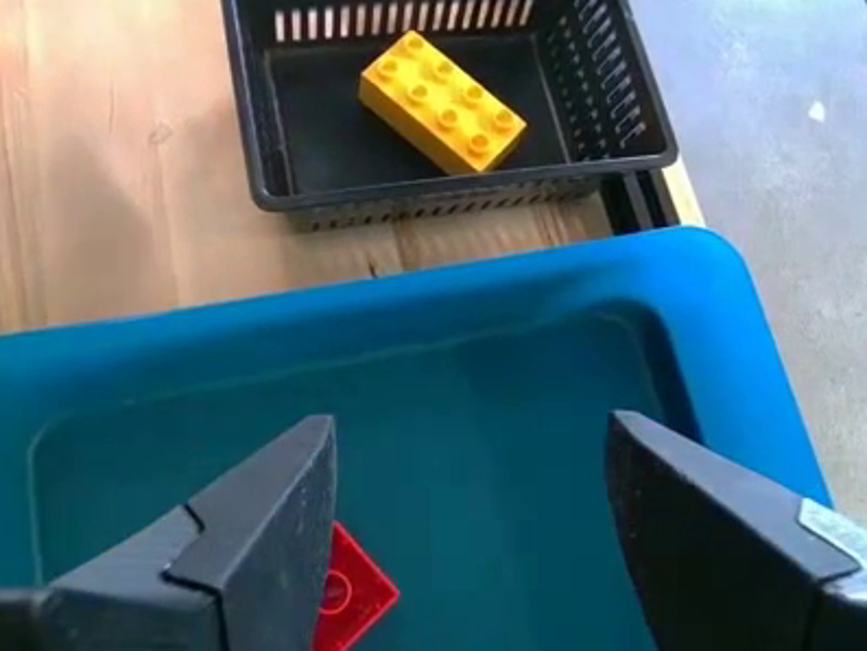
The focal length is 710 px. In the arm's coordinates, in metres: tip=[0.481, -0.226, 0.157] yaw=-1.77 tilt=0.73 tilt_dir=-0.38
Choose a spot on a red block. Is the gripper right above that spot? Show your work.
Red block: at (350, 586)
Spot straight below the gripper: (369, 525)
Error right in the picture: about -0.008 m
Error up in the picture: about -0.021 m
Picture right, in the arm's axes = (cos(yaw), sin(yaw)) = (cos(-1.77), sin(-1.77)) = (-0.198, -0.980)
Picture up, in the arm's axes = (-sin(yaw), cos(yaw)) = (0.980, -0.198)
Move = error right * picture right + error up * picture up = -0.008 * (-0.198, -0.980) + (-0.021) * (0.980, -0.198) = (-0.019, 0.012) m
New position = tip + move = (0.481, -0.226) + (-0.019, 0.012) = (0.462, -0.214) m
Length of the move = sqrt((-0.019)^2 + 0.012^2) = 0.022 m
Lined up (within 0.02 m)? 0.022 >= 0.02, so no
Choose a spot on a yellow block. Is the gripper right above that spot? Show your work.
Yellow block: at (444, 103)
Spot straight below the gripper: (369, 525)
Error right in the picture: about 0.026 m
Error up in the picture: about 0.169 m
Picture right, in the arm's axes = (cos(yaw), sin(yaw)) = (cos(-1.77), sin(-1.77)) = (-0.198, -0.980)
Picture up, in the arm's axes = (-sin(yaw), cos(yaw)) = (0.980, -0.198)
Move = error right * picture right + error up * picture up = 0.026 * (-0.198, -0.980) + 0.169 * (0.980, -0.198) = (0.160, -0.059) m
New position = tip + move = (0.481, -0.226) + (0.160, -0.059) = (0.641, -0.285) m
Length of the move = sqrt(0.160^2 + (-0.059)^2) = 0.171 m
Lined up (within 0.02 m)? 0.171 >= 0.02, so no
